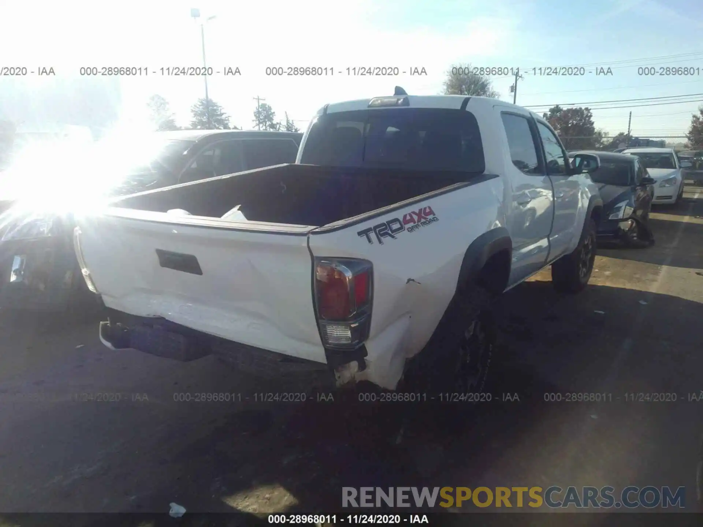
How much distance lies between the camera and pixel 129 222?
294 cm

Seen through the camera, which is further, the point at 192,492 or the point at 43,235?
the point at 43,235

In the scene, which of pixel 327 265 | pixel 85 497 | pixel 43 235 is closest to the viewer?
pixel 327 265

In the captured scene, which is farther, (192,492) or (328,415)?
(328,415)

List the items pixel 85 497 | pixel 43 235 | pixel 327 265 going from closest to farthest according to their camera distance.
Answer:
pixel 327 265 < pixel 85 497 < pixel 43 235

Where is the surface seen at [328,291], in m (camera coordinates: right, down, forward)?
(-0.10, 0.12, 2.34)

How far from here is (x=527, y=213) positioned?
4.28 meters

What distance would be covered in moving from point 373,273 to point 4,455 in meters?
2.52

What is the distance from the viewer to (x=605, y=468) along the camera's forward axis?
304 centimetres

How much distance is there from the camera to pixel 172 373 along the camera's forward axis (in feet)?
13.8

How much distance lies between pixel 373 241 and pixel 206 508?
1.61m

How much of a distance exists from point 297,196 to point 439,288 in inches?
76.6

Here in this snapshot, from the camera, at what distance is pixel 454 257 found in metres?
3.03

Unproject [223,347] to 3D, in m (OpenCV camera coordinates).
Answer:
(-0.66, 0.43, 2.76)

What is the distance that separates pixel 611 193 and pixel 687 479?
6809 millimetres

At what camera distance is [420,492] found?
285 centimetres

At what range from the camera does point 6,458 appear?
10.3 ft

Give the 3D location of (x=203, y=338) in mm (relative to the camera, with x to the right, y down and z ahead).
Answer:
(-783, 397, 2826)

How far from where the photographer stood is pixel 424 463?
10.1 feet

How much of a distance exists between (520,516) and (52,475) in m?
2.54

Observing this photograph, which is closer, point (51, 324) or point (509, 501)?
point (509, 501)

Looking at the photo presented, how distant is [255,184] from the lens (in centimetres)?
427

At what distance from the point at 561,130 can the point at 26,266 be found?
40.4m
